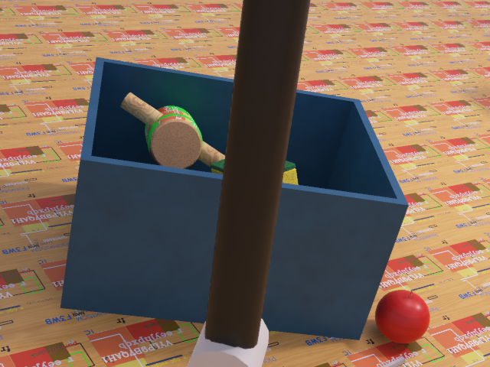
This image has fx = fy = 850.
(1) How far away does the jar located at (x=174, y=138) sit from the point where this was shot? No need to be exact.
Solution: 1.2 m
(2) How far away does the spot at (x=79, y=206) sit from the point where this was shot? No need to be exact.
Solution: 1.0 m
(3) How far away does the spot at (x=319, y=97) sit from the point where this was shot? No need to be exact.
Solution: 1.3 m
(4) How far away does the spot at (x=134, y=287) sit from the point where this was shot? No need to be exact.
Solution: 1.1 m
(5) How far away does the spot at (x=59, y=156) sit from the point where this was shot? No need to be exact.
Solution: 1.4 m
(6) How far away does the spot at (x=302, y=165) sit from the point where this was shot? No need to be exact.
Solution: 1.3 m
(7) Estimate how far from the lens the spot at (x=110, y=149) is. No need to be exact.
Solution: 1.3 m
